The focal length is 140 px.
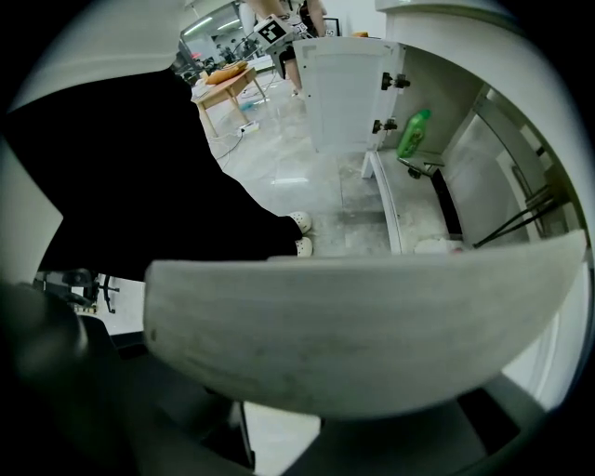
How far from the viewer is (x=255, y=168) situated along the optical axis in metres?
0.945

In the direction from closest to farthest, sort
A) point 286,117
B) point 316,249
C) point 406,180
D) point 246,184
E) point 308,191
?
point 406,180, point 316,249, point 308,191, point 246,184, point 286,117

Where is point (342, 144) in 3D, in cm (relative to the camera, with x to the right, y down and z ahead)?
(21.2, -41.9, 54.2)

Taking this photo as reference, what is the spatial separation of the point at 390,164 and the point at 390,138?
0.378ft

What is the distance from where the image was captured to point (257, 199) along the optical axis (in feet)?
2.792

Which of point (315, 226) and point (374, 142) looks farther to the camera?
point (315, 226)

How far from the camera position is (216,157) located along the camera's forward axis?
1.127 m

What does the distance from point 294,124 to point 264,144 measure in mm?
338

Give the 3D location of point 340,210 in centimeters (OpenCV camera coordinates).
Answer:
(24.1, -14.6, 71.3)

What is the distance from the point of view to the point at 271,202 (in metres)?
0.822

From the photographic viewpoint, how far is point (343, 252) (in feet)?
2.122

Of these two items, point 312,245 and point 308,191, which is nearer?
point 312,245

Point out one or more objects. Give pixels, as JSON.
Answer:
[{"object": "green bottle", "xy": [413, 134]}]

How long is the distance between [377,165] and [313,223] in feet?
1.333

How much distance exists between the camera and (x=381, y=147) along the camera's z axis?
0.510 meters

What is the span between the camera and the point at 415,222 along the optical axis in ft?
1.335

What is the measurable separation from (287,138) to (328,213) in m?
0.745

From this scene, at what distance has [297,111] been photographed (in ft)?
3.641
